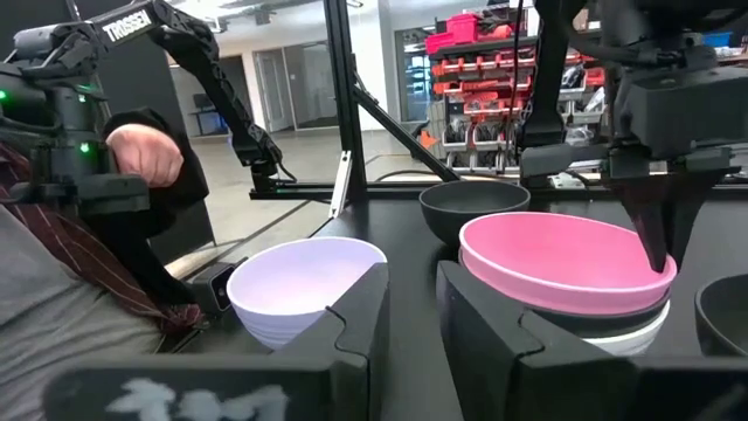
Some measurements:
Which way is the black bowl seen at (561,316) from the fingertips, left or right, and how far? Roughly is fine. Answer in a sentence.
The lateral offset of the black bowl seen at (561,316) from the gripper fingertips is 11 cm right.
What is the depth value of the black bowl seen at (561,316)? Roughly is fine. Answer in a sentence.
Seen from the camera, the black bowl seen at (561,316) lies at a depth of 24 cm.
